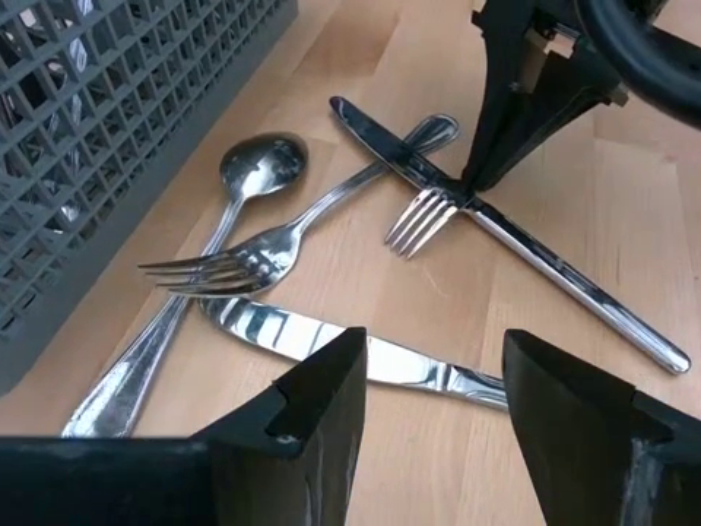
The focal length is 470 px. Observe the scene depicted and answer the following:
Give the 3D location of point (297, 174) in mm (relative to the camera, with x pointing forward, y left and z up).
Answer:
(241, 26, 44)

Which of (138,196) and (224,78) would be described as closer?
(138,196)

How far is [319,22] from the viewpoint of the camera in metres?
0.335

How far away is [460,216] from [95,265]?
0.546 feet

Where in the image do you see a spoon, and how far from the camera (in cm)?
(257, 164), 23.8 cm

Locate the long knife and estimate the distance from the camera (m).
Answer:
(562,278), 0.208 m

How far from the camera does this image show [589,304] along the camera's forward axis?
0.664ft

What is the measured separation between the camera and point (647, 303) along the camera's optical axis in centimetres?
20.7

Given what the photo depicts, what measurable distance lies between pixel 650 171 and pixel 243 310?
0.233 meters

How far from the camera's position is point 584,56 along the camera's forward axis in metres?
0.190

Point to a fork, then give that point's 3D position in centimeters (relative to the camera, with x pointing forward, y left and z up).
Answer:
(219, 266), at (20.5, 5.5, -0.2)

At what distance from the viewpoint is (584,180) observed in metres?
0.251

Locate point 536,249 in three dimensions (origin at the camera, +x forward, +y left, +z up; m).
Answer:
(0.216, -0.087, 0.006)

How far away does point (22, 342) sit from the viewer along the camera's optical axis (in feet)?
0.580

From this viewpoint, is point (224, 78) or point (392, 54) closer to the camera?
point (224, 78)

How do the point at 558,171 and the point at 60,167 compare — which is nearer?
the point at 60,167

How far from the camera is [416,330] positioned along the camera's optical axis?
0.197 meters

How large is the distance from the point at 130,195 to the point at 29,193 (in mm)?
51

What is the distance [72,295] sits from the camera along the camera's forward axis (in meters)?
0.195

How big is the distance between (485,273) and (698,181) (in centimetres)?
14.9
